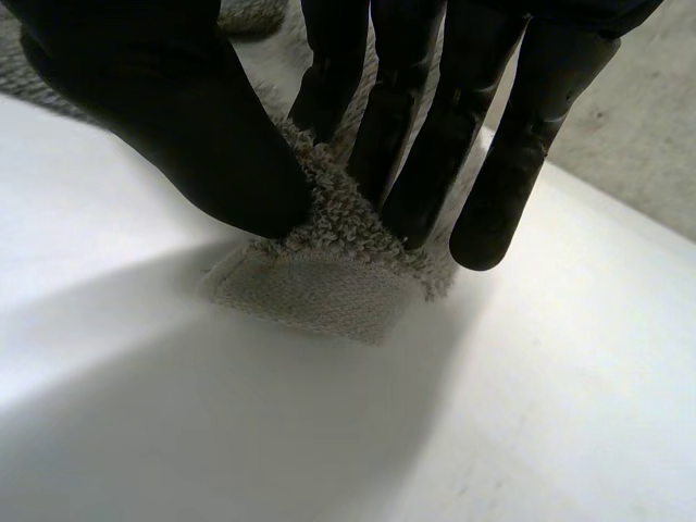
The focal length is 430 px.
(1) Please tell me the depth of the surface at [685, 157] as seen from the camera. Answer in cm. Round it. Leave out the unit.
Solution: 50
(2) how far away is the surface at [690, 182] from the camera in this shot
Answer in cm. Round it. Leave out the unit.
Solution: 50
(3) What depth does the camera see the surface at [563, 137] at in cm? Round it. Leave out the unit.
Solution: 56
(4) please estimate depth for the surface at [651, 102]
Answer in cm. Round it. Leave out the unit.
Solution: 50
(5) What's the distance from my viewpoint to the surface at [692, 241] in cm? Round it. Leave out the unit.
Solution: 51
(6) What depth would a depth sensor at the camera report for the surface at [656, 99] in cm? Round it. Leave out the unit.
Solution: 50
